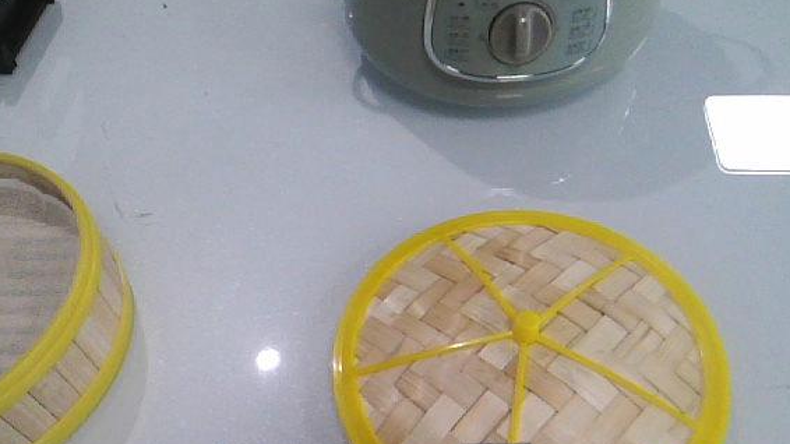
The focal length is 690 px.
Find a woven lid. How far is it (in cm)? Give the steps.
Position in the image: (505, 327)
Edge pixels: (335, 370), (726, 373)
Size in pixels = √((726 - 335)² + (373 - 370)²) = 391 px
Real size ≈ 21.6 cm
Distance from the camera = focal length · real size / size in pixels = 690 · 21.6 / 391 = 38.1 cm
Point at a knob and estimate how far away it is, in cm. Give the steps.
Position in the image: (522, 31)
Edge pixels: (489, 34), (552, 34)
Size in pixels = 552 - 489 = 63 px
Real size ≈ 4.1 cm
Distance from the camera = focal length · real size / size in pixels = 690 · 4.1 / 63 = 44.9 cm
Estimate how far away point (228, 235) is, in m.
0.490
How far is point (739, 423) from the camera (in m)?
0.385
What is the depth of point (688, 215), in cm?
46.9
